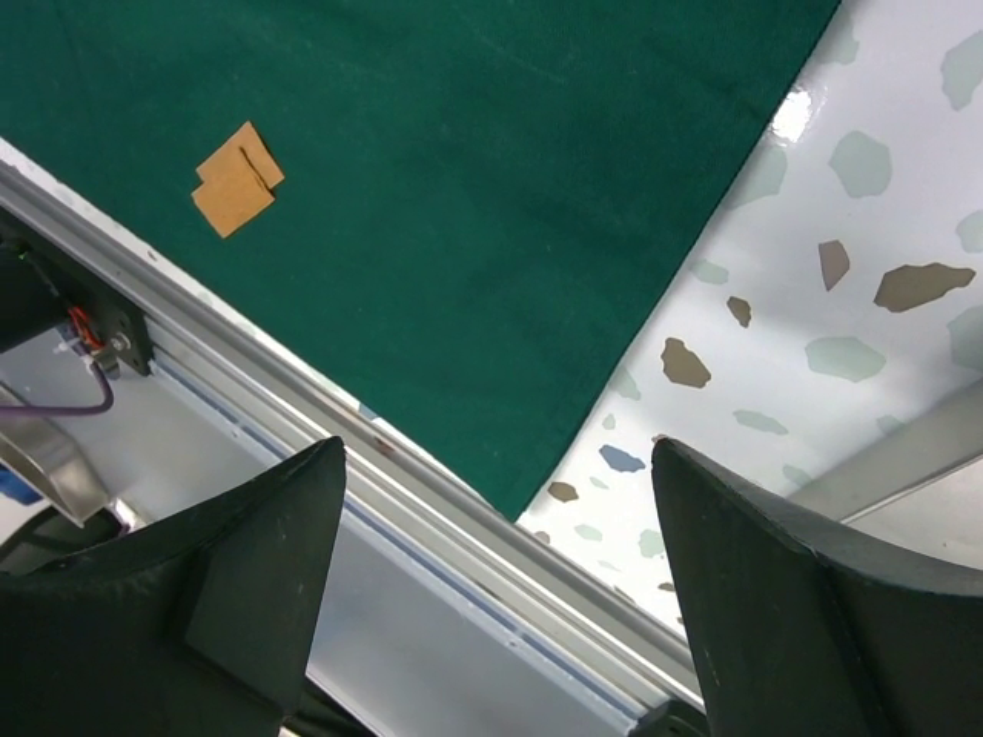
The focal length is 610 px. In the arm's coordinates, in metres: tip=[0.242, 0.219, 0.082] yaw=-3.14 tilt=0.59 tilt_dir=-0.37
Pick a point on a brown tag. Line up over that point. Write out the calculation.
Brown tag: pixel (234, 195)
Where the gripper would land: (614, 318)
Gap right in the image ≈ -0.187 m
Gap up in the image ≈ 0.002 m
Image right, in the arm's axes = (cos(yaw), sin(yaw)) = (cos(-3.14), sin(-3.14)) = (-1.000, -0.002)
Image up, in the arm's axes = (-sin(yaw), cos(yaw)) = (0.002, -1.000)
Move = gap right × image right + gap up × image up = -0.187 × (-1.000, -0.002) + 0.002 × (0.002, -1.000) = (0.187, -0.002) m
New position = tip + move = (0.242, 0.219) + (0.187, -0.002) = (0.429, 0.217) m
Length of the move = √(0.187² + (-0.002)²) = 0.187 m
Lined up already (within 0.02 m)? 0.187 ≥ 0.02, so no
